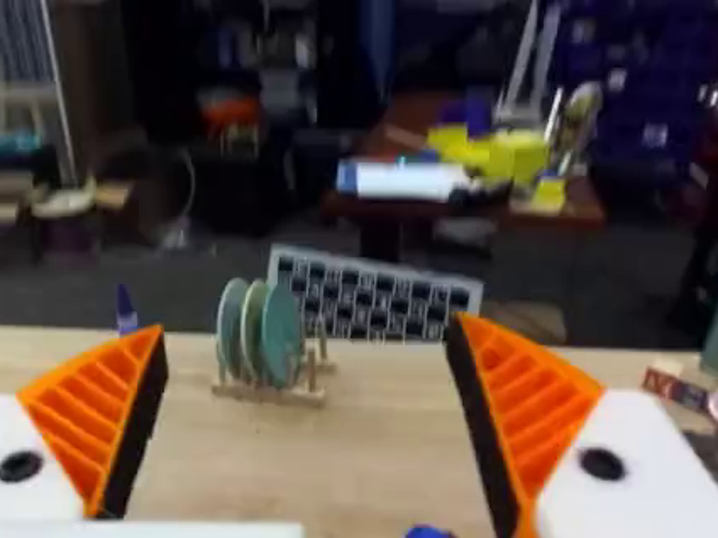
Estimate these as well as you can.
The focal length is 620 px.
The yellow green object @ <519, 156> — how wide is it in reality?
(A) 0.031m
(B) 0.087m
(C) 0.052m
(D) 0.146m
(D)
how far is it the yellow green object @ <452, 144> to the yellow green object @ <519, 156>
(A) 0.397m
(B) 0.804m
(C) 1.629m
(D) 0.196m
(A)
